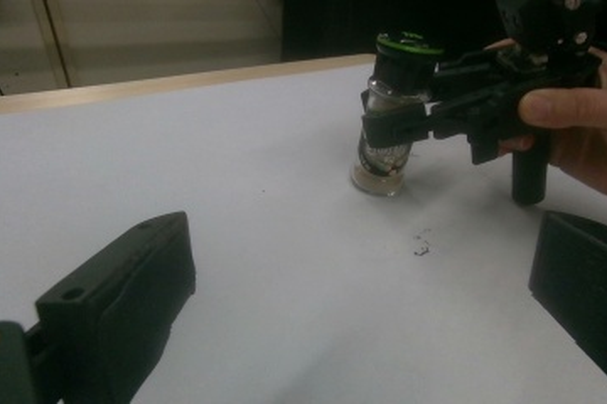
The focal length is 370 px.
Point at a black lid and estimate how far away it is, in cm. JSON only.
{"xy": [405, 63], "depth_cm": 21.6}
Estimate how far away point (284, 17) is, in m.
1.605
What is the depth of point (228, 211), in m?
0.237
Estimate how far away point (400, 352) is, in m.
0.170
